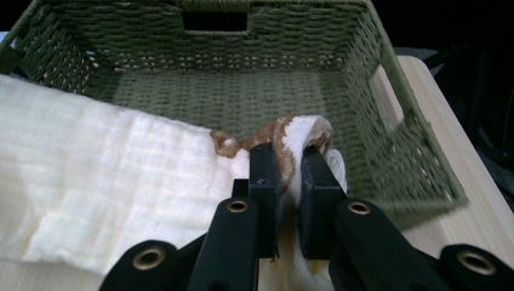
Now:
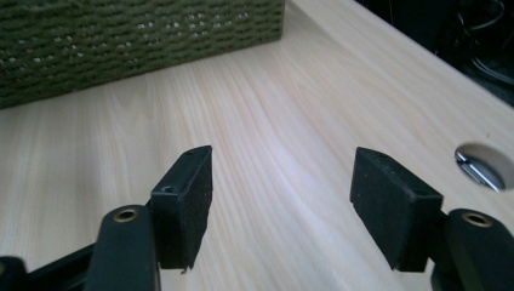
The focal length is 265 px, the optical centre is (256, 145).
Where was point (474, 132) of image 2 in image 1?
out of view
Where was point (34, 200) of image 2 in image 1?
out of view
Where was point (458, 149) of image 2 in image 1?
out of view
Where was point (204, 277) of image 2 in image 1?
out of view
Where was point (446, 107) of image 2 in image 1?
out of view
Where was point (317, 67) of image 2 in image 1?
out of view
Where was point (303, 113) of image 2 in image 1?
out of view
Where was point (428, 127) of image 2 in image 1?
out of view
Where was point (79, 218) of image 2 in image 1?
out of view
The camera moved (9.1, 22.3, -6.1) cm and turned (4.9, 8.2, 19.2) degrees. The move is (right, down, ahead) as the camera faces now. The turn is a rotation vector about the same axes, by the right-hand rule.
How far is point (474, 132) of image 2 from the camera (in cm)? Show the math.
Same point in image 1: out of view, so can't triangulate
Depth ≈ 24.7 cm
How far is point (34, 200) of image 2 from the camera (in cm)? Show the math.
Same point in image 1: out of view, so can't triangulate
Depth ≈ 21.5 cm
